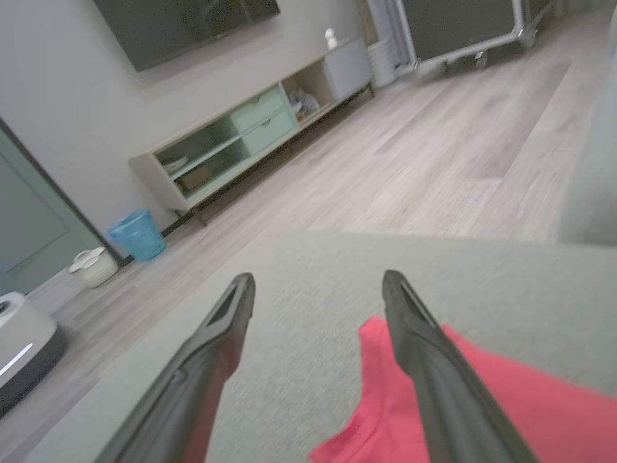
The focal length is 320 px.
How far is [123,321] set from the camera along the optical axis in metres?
1.358

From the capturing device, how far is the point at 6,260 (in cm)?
178.1

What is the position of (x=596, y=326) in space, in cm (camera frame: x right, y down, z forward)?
(17.9, 5.8, 18.4)

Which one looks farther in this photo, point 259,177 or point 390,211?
point 259,177

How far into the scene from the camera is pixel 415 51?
2.304 meters

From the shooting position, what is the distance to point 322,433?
0.649 feet

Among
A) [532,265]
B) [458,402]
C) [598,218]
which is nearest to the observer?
[458,402]

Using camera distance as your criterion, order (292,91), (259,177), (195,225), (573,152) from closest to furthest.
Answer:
(573,152), (195,225), (259,177), (292,91)

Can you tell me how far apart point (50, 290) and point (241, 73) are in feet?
6.258

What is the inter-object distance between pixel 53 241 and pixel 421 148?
2.166 m

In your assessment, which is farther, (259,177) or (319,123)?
(319,123)

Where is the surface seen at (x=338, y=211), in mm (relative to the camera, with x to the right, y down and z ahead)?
(124, -83, 1323)

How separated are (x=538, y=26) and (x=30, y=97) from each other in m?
3.266

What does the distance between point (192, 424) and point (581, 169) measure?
0.532 metres

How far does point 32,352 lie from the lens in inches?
47.64

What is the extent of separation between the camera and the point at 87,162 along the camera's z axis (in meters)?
1.774

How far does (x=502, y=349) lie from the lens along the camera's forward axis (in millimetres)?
195

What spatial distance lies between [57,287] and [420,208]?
2.176m

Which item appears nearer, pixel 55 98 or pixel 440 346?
pixel 440 346

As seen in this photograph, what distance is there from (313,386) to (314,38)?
306.9cm

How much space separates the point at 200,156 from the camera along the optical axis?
187.7 cm

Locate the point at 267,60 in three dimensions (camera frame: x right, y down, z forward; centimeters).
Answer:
(-30.6, -128.0, 247.8)

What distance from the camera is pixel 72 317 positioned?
1.648m
